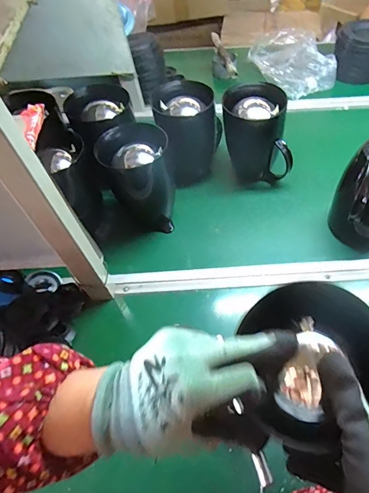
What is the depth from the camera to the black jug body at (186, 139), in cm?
79.0
